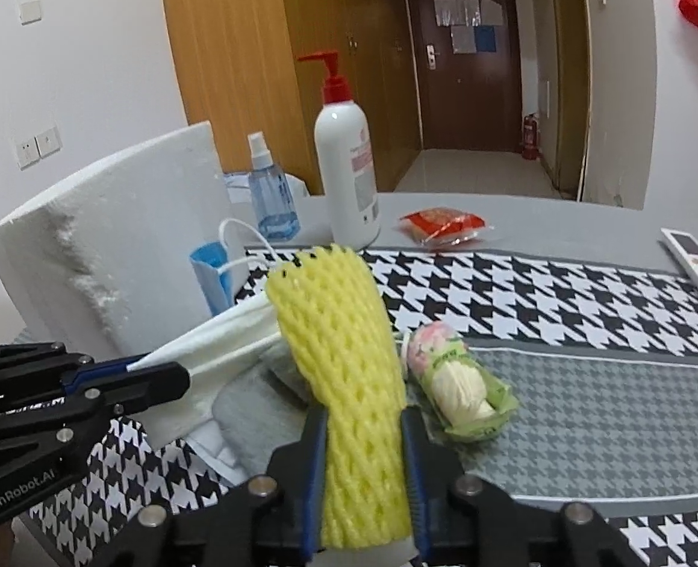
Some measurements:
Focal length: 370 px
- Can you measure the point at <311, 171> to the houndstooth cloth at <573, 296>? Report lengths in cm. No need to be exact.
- 134 cm.
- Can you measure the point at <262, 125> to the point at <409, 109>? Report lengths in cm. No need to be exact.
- 213 cm.
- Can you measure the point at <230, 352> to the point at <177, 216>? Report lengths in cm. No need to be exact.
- 14 cm.
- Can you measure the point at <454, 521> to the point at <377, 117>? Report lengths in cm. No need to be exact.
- 242 cm.
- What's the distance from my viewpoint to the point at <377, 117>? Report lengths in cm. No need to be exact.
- 220 cm.
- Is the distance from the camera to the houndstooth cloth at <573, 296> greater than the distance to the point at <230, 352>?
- Yes.
